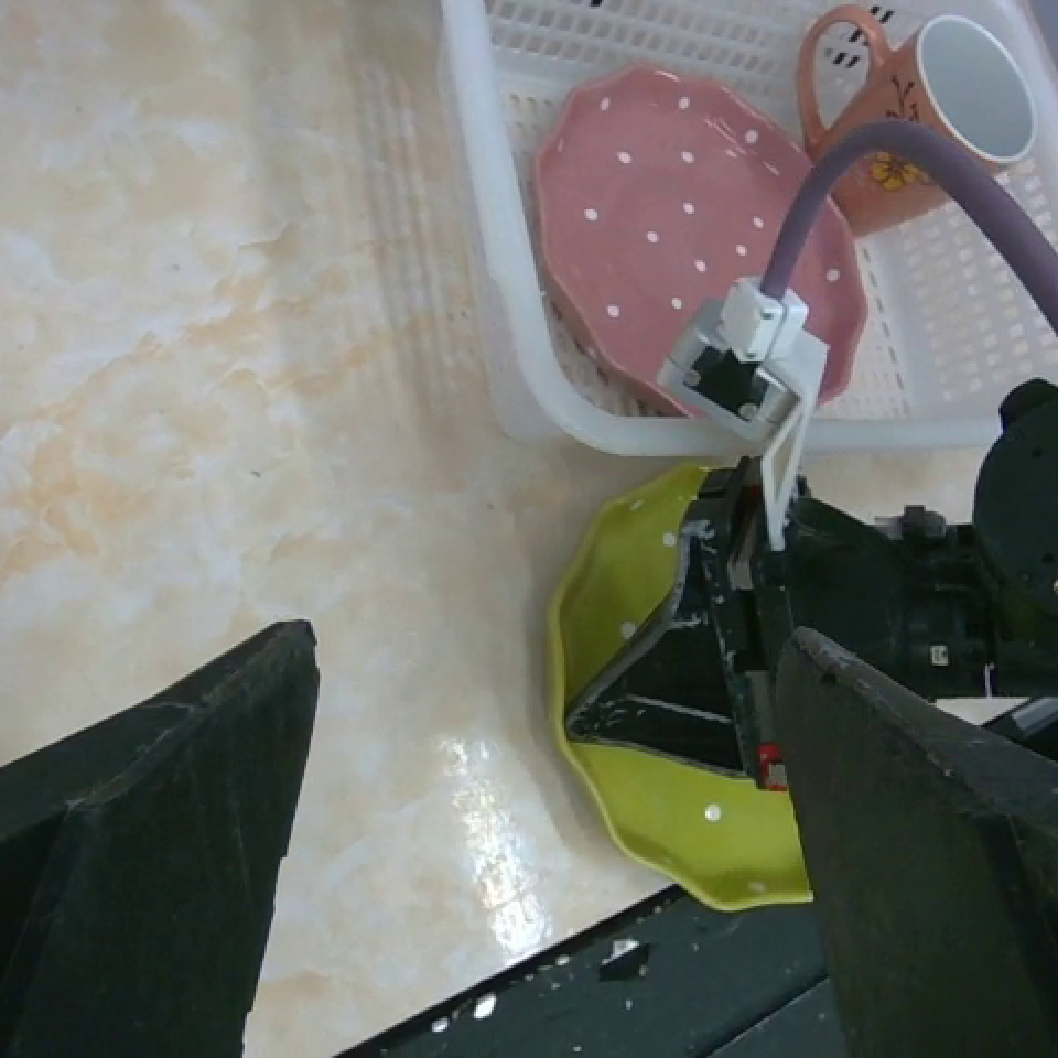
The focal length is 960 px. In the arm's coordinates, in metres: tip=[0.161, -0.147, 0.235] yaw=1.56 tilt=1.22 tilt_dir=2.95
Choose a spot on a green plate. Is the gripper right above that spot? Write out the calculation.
Green plate: at (706, 827)
Going straight down, the gripper lands at: (263, 754)
Error right in the picture ≈ 0.182 m
Error up in the picture ≈ -0.024 m
Picture right, in the arm's axes = (cos(yaw), sin(yaw)) = (cos(1.56), sin(1.56)) = (0.011, 1.000)
Picture up, in the arm's axes = (-sin(yaw), cos(yaw)) = (-1.000, 0.011)
Move = error right · picture right + error up · picture up = 0.182 · (0.011, 1.000) + (-0.024) · (-1.000, 0.011) = (0.026, 0.182) m
Goal = tip + move = (0.161, -0.147) + (0.026, 0.182) = (0.187, 0.035) m
Distance to move = √(0.026² + 0.182²) = 0.184 m
Lined up (within 0.02 m)? 0.184 ≥ 0.02, so no
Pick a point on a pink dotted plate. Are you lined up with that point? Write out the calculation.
Pink dotted plate: at (668, 166)
Going straight down, the gripper lands at: (263, 754)
Error right in the picture ≈ 0.173 m
Error up in the picture ≈ 0.300 m
Picture right, in the arm's axes = (cos(yaw), sin(yaw)) = (cos(1.56), sin(1.56)) = (0.011, 1.000)
Picture up, in the arm's axes = (-sin(yaw), cos(yaw)) = (-1.000, 0.011)
Move = error right · picture right + error up · picture up = 0.173 · (0.011, 1.000) + 0.300 · (-1.000, 0.011) = (-0.298, 0.176) m
Goal = tip + move = (0.161, -0.147) + (-0.298, 0.176) = (-0.137, 0.029) m
Distance to move = √((-0.298)² + 0.176²) = 0.346 m
Lined up (within 0.02 m)? 0.346 ≥ 0.02, so no
